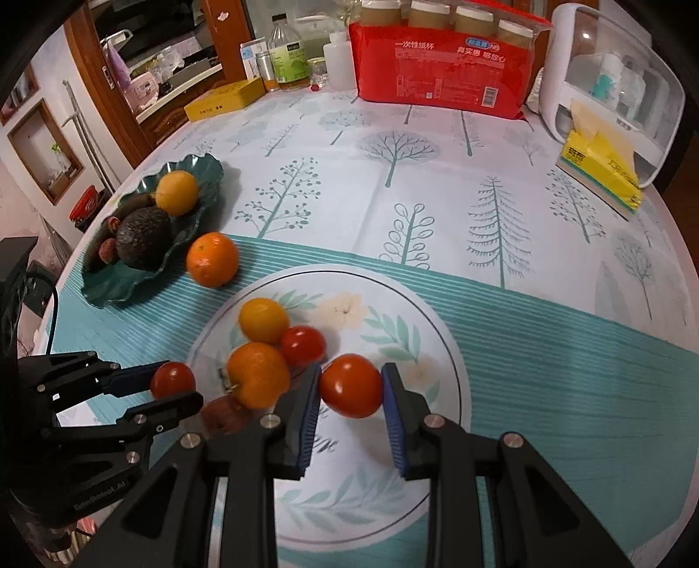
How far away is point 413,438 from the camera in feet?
0.244

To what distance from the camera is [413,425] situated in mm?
79

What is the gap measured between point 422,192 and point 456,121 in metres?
0.198

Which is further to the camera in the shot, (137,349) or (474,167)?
(474,167)

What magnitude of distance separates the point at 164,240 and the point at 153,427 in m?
0.177

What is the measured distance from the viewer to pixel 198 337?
0.608ft

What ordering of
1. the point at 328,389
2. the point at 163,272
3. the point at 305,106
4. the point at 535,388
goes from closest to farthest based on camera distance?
the point at 328,389 → the point at 535,388 → the point at 163,272 → the point at 305,106

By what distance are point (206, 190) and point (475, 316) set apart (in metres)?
0.297

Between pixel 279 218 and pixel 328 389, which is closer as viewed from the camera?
pixel 328 389

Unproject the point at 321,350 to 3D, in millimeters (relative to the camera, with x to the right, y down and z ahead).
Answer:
(-17, 29, 154)

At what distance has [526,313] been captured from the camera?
0.168m

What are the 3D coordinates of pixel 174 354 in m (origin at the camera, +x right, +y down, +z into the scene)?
(-0.143, 0.044, 0.180)

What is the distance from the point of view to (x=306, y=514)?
0.123 metres

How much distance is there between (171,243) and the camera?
21.8 cm

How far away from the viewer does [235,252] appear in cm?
19.4

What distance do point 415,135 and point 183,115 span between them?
57.93 inches

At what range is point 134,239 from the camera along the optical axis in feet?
0.592

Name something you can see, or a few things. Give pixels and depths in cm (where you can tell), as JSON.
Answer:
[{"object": "red pack", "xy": [441, 66]}, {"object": "floral plate", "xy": [350, 503], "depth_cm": 12.5}, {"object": "teal striped mat", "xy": [568, 332], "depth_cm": 15.5}, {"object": "tissue box", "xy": [603, 175]}]
